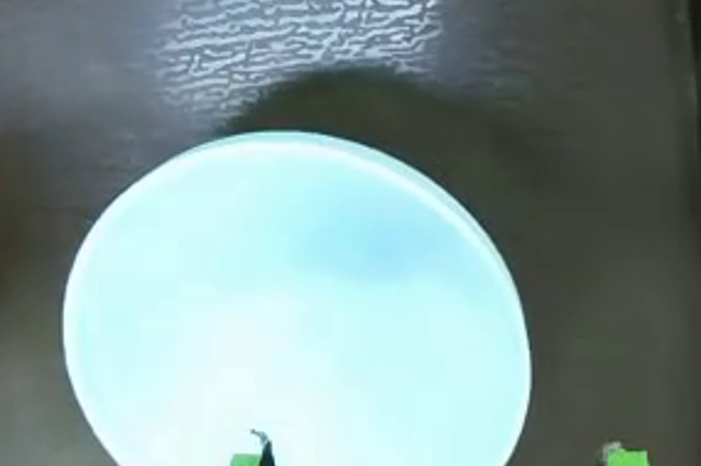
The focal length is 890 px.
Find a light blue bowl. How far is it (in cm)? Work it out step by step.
Position in the image: (295, 342)
Edges: (69, 274), (526, 407)
Size in the image = sqrt((526 - 69)^2 + (407 - 274)^2) = 476 px
Physical size ≈ 11.2 cm
Distance = focal length * physical size / size in the image = 890 * 11.2 / 476 = 20.9 cm
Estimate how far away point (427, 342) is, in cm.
20.2
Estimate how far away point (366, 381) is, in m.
0.209
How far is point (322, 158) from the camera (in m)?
0.184
